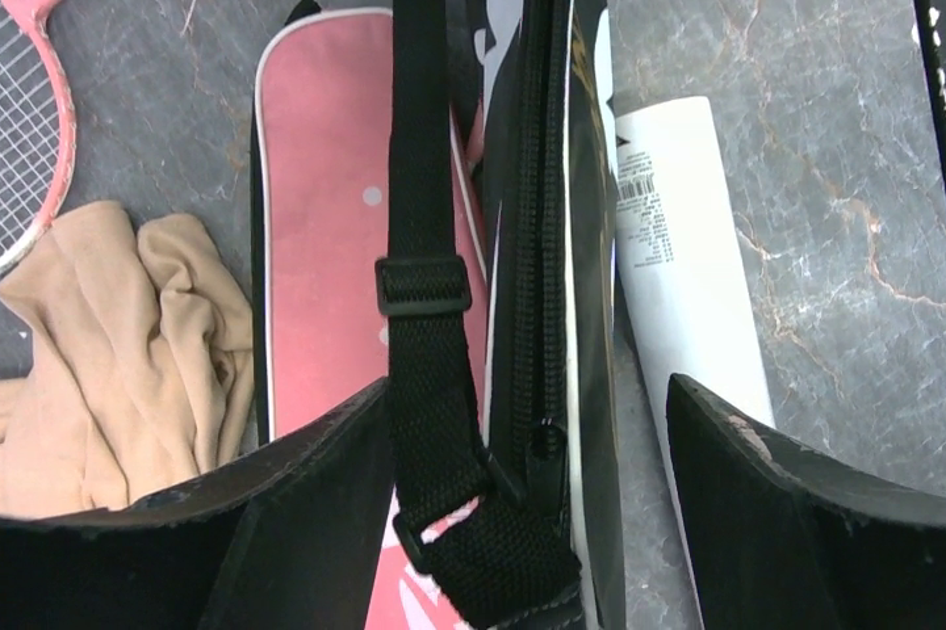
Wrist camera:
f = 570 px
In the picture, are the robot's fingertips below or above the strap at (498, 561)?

The robot's fingertips appear above the strap at (498, 561) in the picture.

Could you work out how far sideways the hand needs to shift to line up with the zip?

From here, 1 mm to the right.

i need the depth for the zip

Maybe 107 mm.

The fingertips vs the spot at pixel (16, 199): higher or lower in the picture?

In the picture, the fingertips appear lower than the spot at pixel (16, 199).

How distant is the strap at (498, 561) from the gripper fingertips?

Distance is 52 mm.

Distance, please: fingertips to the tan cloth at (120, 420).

Approximately 297 mm.

